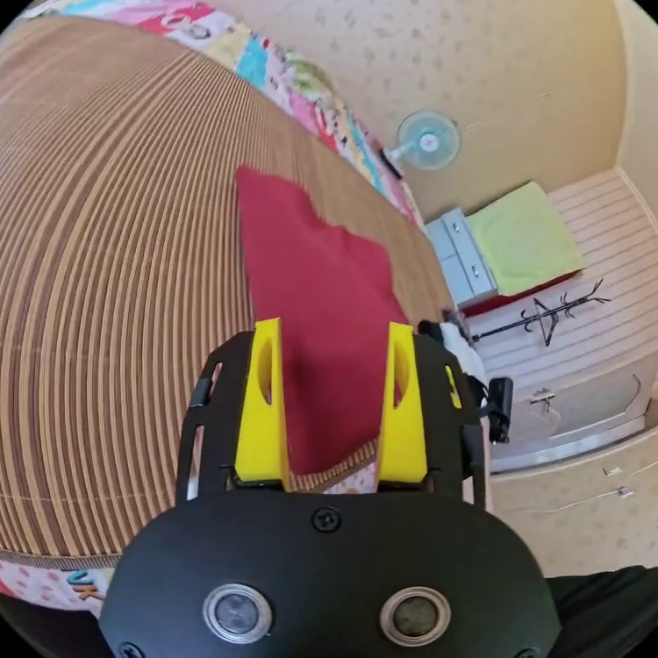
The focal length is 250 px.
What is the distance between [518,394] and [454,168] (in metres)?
2.133

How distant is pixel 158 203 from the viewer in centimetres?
21.3

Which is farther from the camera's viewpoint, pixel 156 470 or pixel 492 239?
pixel 492 239

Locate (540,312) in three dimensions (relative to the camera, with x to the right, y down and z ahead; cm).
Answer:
(204.9, -15.0, 186.6)

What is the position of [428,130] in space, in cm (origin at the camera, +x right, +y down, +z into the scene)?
(57.8, -116.6, 110.0)

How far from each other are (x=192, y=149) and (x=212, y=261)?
18.9cm

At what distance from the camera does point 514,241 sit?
189.8 cm

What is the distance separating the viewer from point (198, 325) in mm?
220

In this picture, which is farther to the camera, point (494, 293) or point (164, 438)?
point (494, 293)

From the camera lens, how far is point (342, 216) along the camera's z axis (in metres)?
0.564

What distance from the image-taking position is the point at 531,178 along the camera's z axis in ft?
5.575

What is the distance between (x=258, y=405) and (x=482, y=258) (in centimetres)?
251.2

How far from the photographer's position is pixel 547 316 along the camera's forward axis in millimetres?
1830

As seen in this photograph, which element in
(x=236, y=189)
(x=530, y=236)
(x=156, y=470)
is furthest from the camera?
(x=530, y=236)

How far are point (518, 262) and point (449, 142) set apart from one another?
1.415 m

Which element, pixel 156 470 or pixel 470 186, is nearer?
pixel 156 470

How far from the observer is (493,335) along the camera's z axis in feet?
7.436

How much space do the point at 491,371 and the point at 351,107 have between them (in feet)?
8.720

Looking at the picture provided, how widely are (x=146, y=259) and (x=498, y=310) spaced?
2.807 meters

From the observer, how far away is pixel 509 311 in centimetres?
213.2

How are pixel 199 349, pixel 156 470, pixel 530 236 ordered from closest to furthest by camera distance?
pixel 156 470, pixel 199 349, pixel 530 236

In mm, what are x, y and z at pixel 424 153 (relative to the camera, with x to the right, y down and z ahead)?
(574, -1066, 1218)

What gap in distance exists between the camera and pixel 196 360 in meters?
0.207
